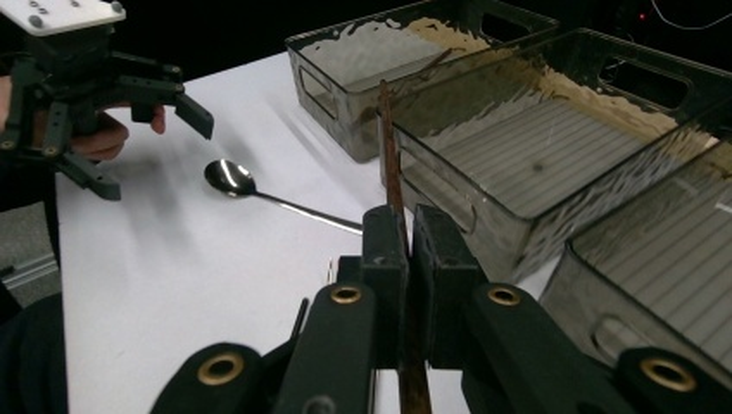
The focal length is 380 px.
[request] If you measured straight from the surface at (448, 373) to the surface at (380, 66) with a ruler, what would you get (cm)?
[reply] 39.1cm
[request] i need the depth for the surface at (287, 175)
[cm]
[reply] 36.8cm
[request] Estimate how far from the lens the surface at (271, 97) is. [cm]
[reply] 47.7cm
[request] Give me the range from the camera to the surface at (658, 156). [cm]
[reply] 26.6cm
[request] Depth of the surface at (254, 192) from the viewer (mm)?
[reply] 350mm
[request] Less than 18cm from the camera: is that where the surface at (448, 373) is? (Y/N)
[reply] N
